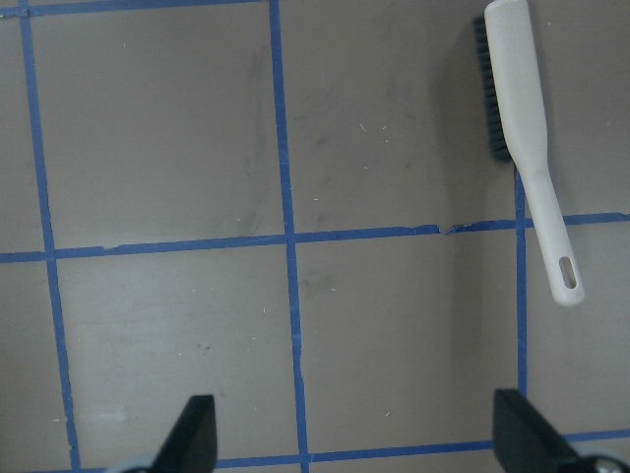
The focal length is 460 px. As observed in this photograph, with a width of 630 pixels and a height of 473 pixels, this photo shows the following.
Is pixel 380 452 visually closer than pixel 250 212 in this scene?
No

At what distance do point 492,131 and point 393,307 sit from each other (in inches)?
8.03

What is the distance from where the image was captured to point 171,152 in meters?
0.46

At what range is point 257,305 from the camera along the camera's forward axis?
474mm

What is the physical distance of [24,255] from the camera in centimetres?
46.3

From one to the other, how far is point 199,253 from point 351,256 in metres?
0.16

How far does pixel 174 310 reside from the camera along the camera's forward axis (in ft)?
1.55

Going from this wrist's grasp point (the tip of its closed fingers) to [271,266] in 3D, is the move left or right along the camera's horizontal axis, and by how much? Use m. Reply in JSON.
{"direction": "left", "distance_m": 0.059}

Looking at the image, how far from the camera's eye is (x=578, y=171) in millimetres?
465

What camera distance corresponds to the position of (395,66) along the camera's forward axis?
44.9 centimetres

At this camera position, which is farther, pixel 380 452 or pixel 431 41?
pixel 380 452

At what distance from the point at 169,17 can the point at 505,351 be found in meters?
0.48

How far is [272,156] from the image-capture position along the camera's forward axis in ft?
1.50

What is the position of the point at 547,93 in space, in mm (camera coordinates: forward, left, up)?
(455, -231, 145)

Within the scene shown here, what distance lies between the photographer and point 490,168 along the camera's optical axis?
46.2cm

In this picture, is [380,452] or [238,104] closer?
[238,104]

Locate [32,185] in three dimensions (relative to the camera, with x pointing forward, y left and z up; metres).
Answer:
(0.455, 0.283, 0.052)

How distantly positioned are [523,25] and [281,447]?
0.48 m

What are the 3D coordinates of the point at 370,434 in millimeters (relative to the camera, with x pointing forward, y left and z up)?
(492, -58, -211)

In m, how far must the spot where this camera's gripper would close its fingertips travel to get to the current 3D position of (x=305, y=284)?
0.31

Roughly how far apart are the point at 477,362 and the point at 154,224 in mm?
367

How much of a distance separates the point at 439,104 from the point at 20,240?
444 mm

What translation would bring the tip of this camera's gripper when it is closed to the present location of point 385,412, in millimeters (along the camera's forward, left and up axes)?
(329, -62, -129)

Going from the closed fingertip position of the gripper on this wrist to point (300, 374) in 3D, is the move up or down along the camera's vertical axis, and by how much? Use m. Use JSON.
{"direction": "down", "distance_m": 0.087}

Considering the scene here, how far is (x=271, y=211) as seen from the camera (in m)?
0.46
